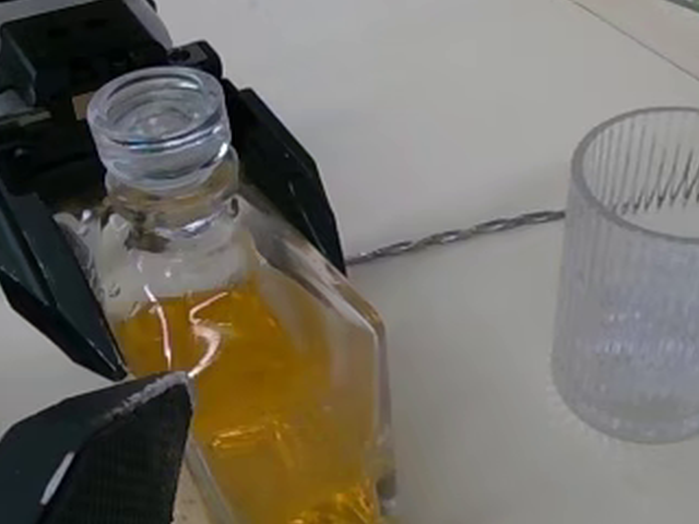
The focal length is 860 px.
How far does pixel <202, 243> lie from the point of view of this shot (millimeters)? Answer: 186 mm
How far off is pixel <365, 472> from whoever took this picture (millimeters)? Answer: 227 mm
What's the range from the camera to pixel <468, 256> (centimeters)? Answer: 36.8 cm
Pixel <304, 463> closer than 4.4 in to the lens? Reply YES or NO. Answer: NO
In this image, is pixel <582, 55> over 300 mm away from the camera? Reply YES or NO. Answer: YES
